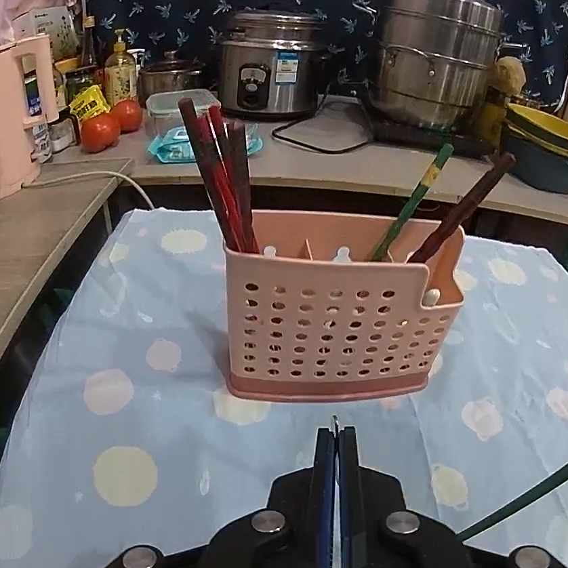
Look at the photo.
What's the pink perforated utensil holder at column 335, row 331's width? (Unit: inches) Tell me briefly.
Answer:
It's about 7.0 inches across.
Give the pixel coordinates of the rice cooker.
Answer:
column 270, row 66
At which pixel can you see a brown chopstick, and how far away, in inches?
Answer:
column 463, row 206, 10.0 inches
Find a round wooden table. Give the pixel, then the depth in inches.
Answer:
I can't find the round wooden table in this picture.
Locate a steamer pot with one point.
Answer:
column 438, row 60
